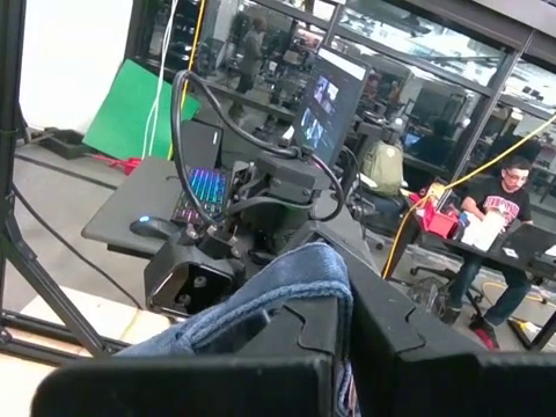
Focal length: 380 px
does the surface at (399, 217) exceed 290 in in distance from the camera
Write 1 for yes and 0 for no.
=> 0
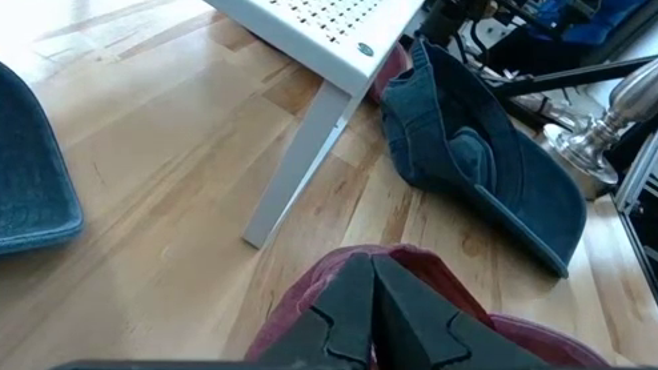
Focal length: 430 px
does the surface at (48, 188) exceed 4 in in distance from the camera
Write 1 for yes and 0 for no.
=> 1
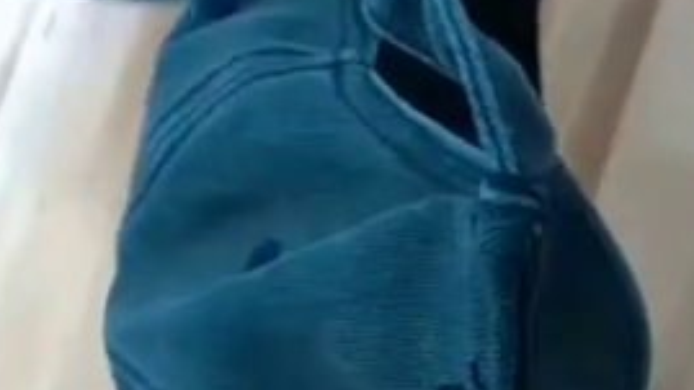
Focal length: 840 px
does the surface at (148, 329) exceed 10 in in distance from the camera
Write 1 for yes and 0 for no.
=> 0
